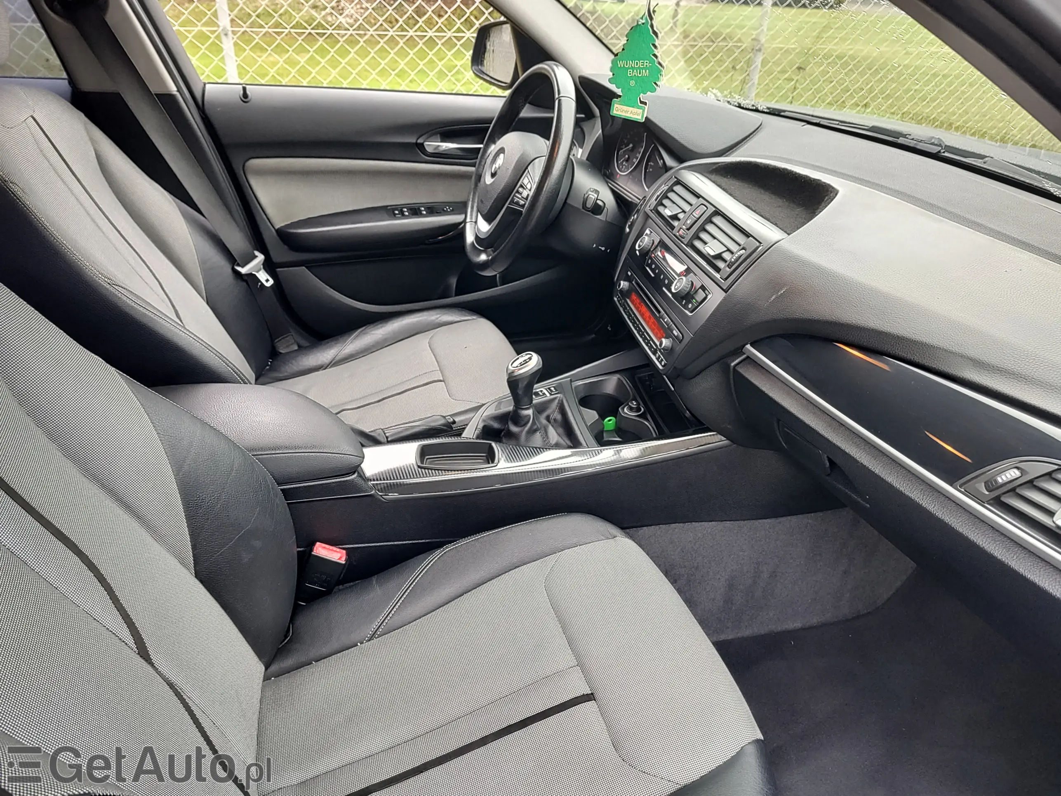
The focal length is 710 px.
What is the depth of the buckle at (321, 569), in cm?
90.8
